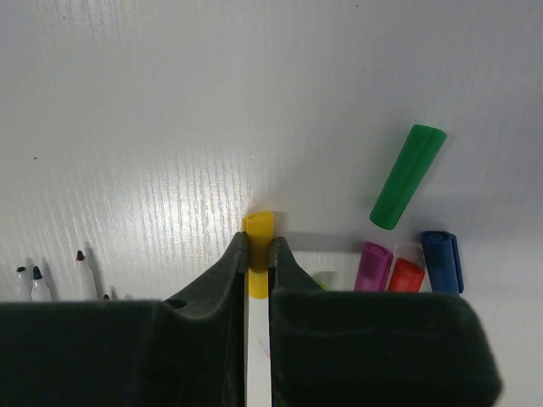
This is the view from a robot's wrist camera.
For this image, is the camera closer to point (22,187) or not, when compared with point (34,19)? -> No.
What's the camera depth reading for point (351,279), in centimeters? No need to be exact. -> 16 centimetres.
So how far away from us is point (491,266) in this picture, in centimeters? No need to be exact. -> 15 centimetres.
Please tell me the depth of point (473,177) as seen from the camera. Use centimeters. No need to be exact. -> 13 centimetres.
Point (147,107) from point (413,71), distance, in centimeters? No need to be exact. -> 10 centimetres.
